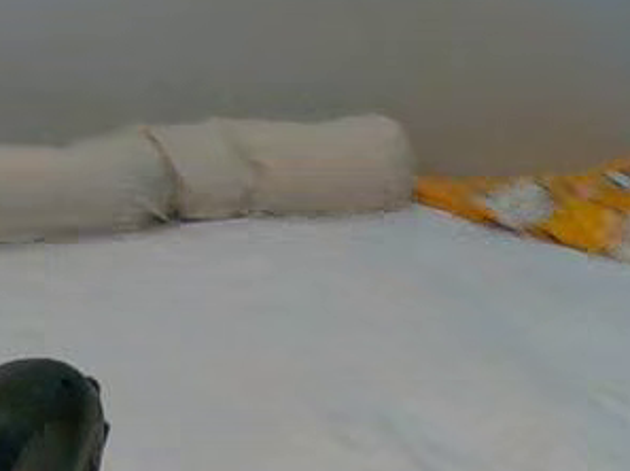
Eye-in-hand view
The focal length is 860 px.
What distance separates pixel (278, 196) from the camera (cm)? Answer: About 117.4 cm from the camera.
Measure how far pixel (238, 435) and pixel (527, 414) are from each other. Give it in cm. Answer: Around 19.8 cm, point to point.
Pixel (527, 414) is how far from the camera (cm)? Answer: 57.9 cm or so.
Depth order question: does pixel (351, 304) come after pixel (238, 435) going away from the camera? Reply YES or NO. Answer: YES.
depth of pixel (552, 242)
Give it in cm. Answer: 102.1 cm or so.
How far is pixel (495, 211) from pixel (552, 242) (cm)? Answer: About 12.6 cm.
